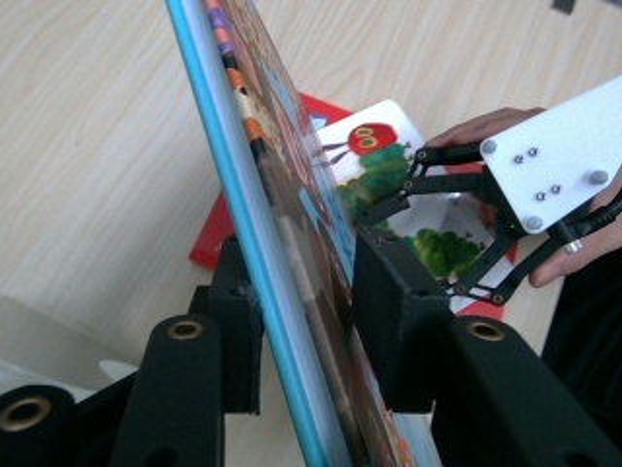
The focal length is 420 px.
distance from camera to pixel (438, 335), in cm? about 7.8 cm
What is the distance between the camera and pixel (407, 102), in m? about 0.403 m
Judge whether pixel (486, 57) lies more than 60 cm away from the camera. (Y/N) N
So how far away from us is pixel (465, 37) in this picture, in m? about 0.433 m
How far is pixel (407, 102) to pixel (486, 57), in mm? about 101 mm
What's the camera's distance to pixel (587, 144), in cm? about 20.9 cm
